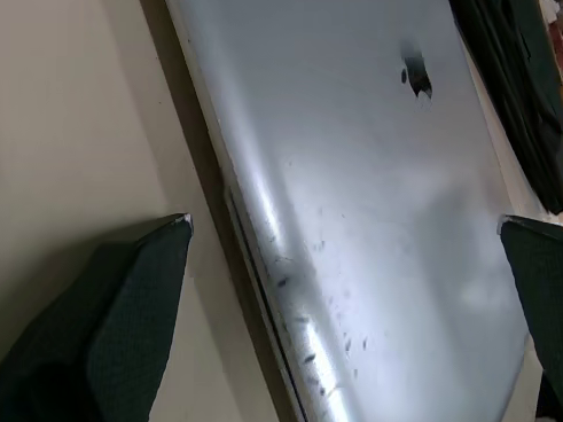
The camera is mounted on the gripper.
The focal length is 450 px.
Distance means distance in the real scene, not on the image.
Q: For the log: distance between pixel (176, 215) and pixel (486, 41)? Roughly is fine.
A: 14 in.
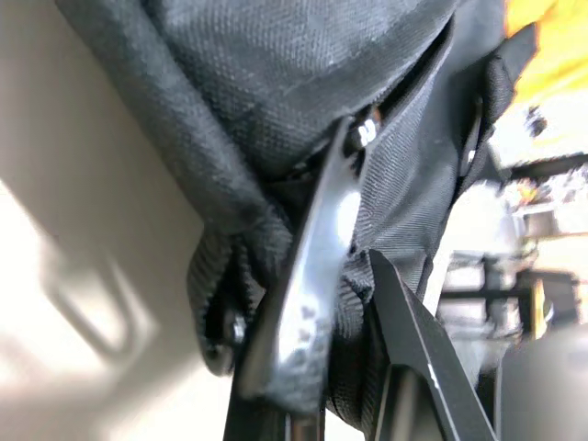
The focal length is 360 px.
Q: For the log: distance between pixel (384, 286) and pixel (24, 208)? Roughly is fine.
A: 3 in.
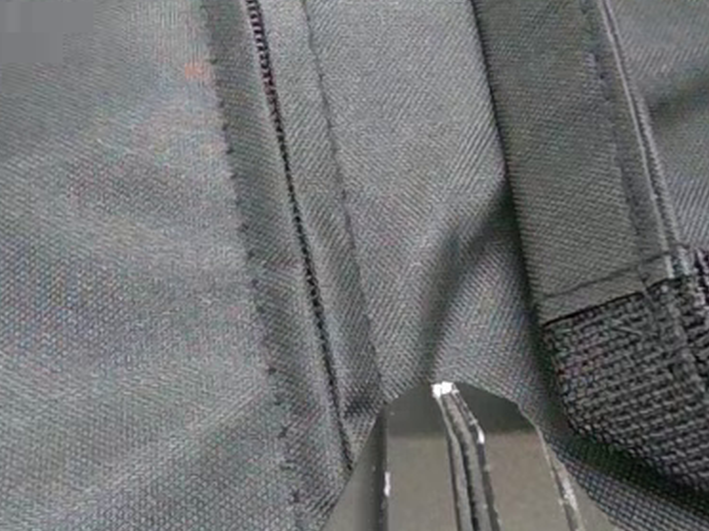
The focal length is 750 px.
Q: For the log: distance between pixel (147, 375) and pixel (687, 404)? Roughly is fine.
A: 3 in.
